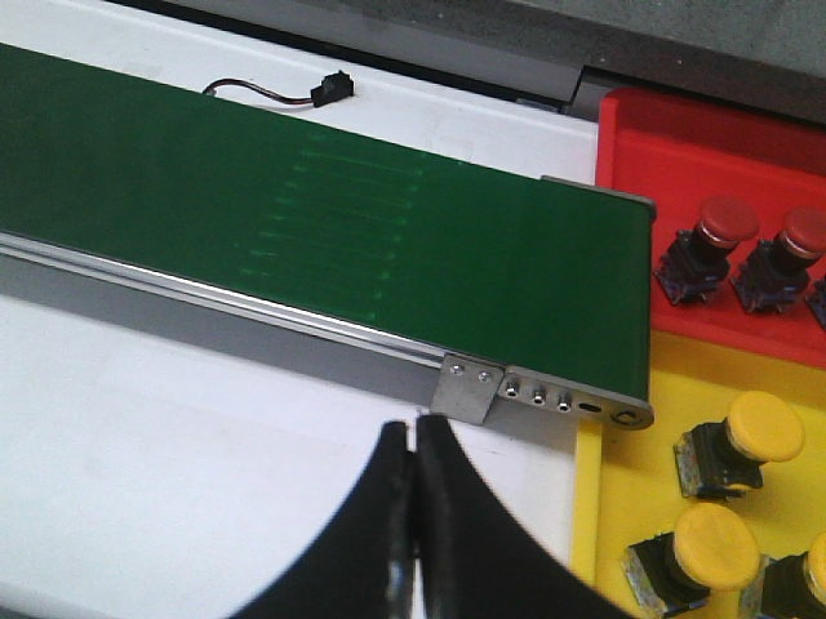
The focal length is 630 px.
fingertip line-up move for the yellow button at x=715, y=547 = Right 13.7 centimetres; down 13.8 centimetres
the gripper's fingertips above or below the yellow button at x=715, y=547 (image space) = Above
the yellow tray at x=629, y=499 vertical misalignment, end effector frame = Down 17.3 centimetres
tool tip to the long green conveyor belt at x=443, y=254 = 27.1 centimetres
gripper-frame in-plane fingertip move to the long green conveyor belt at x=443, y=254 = Right 1.9 centimetres; down 4.0 centimetres
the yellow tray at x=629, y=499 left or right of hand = Right
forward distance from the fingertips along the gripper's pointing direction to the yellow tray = 20.8 centimetres
